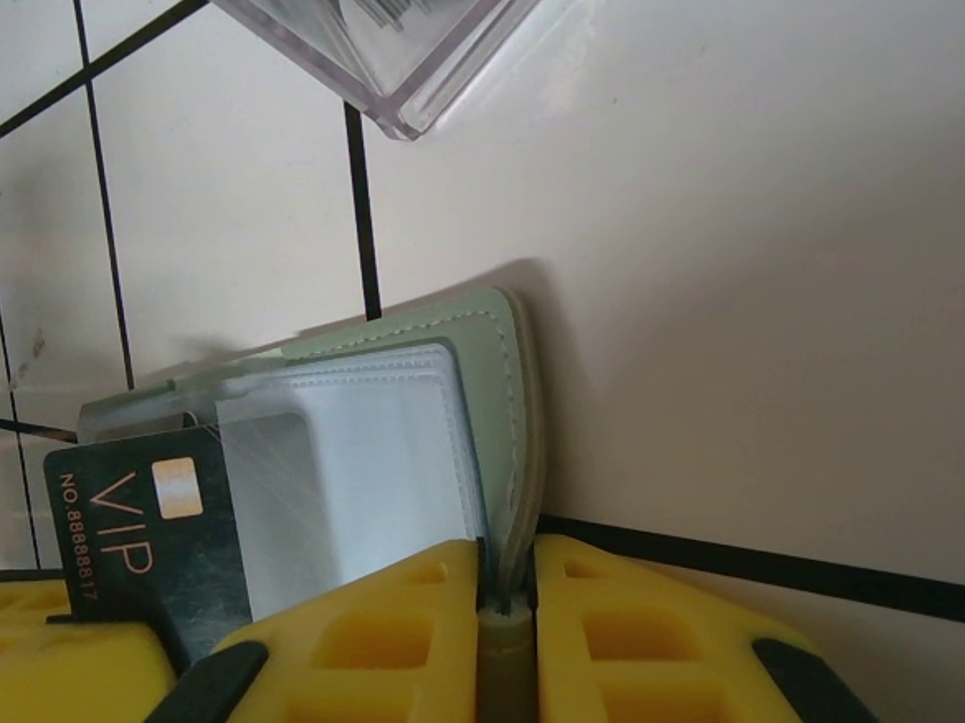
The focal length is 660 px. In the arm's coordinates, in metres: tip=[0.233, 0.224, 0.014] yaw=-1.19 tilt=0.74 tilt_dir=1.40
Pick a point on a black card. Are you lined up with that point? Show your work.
Black card: at (142, 507)
Going straight down, the gripper lands at: (508, 574)
Error right in the image ≈ -0.075 m
Error up in the image ≈ -0.001 m
Image right, in the arm's axes = (cos(yaw), sin(yaw)) = (cos(-1.19), sin(-1.19)) = (0.372, -0.928)
Image up, in the arm's axes = (-sin(yaw), cos(yaw)) = (0.928, 0.372)
Move = error right × image right + error up × image up = -0.075 × (0.372, -0.928) + (-0.001) × (0.928, 0.372) = (-0.029, 0.069) m
New position = tip + move = (0.233, 0.224) + (-0.029, 0.069) = (0.204, 0.293) m
Distance to move = √((-0.029)² + 0.069²) = 0.075 m
Lined up (within 0.02 m)? 0.075 ≥ 0.02, so no
